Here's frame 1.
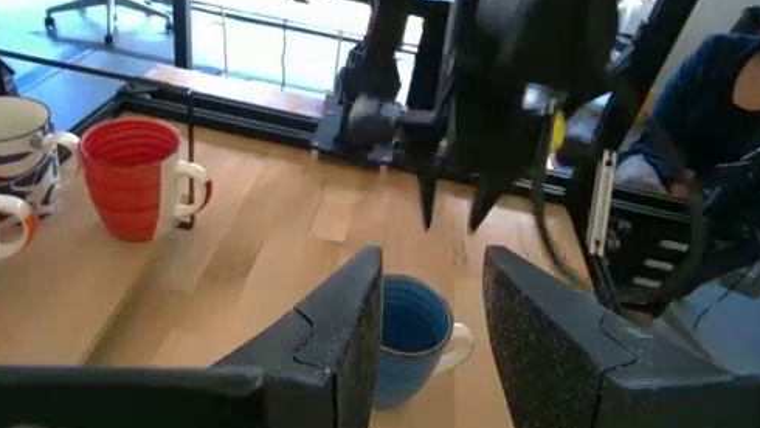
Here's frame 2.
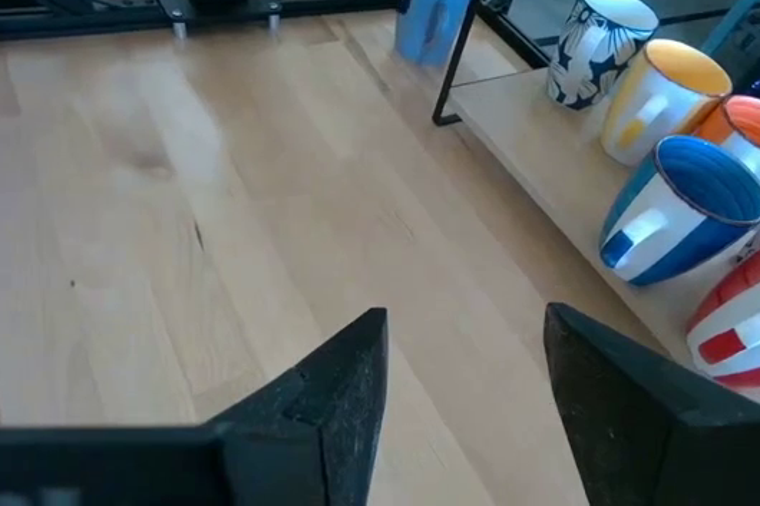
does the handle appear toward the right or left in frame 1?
Left
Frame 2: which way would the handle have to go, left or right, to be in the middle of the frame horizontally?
Left
